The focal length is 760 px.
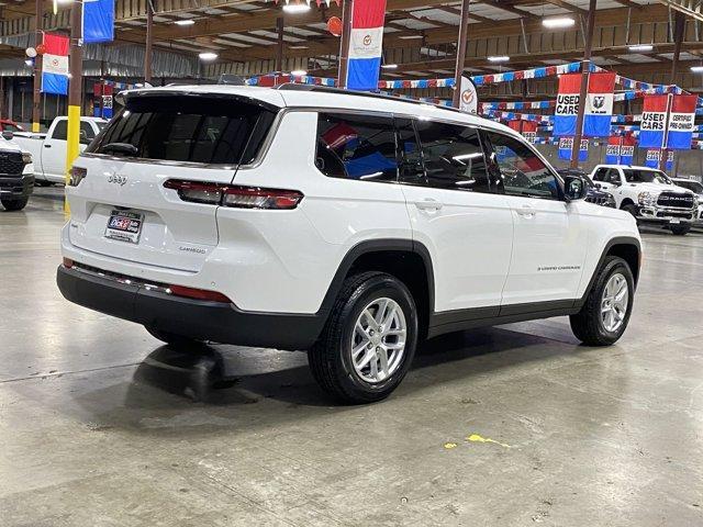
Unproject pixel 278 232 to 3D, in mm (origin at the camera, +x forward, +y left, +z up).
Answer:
(3932, 377, 161)

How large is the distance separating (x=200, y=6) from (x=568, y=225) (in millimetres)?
22993

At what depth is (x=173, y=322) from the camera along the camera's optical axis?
4.02 m

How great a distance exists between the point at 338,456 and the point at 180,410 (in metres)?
1.05

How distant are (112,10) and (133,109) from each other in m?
11.9

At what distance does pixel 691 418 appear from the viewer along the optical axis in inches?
189

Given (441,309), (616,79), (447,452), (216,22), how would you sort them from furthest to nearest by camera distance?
(216,22) → (616,79) → (441,309) → (447,452)

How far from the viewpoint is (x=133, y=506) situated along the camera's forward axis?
10.1ft

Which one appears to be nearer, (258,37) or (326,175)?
(326,175)

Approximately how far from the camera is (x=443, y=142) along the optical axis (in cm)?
502

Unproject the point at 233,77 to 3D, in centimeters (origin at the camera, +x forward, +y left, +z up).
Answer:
(492, 76, 120)

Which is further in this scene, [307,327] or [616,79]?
[616,79]

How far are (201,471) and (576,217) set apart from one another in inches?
150

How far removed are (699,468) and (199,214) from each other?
290cm

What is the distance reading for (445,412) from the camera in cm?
459

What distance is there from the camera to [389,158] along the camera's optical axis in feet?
15.2

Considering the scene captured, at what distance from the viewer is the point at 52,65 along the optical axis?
22.2 meters

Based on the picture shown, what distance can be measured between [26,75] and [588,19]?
3856cm

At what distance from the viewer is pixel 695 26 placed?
2498cm

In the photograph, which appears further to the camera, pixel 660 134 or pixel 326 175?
pixel 660 134

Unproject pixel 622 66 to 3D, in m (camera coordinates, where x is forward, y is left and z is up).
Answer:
(34.94, -12.41, 9.04)

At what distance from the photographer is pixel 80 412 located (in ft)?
13.6

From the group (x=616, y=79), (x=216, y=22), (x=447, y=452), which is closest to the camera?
(x=447, y=452)
